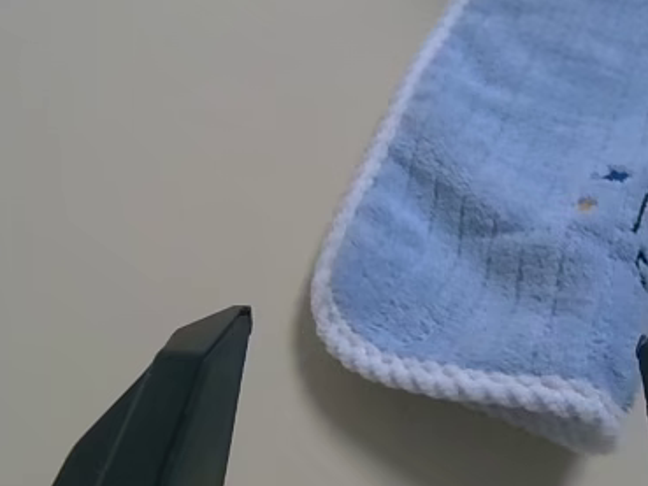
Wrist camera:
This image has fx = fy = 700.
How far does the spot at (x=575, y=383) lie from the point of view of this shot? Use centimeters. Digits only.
17.3
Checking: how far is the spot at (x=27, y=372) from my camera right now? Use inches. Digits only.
9.1
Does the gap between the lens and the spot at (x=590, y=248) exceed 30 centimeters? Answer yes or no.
no
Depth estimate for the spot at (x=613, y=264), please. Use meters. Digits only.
0.194
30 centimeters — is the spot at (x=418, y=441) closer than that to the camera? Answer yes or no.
yes
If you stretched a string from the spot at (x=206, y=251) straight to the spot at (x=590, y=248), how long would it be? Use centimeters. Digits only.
12.9
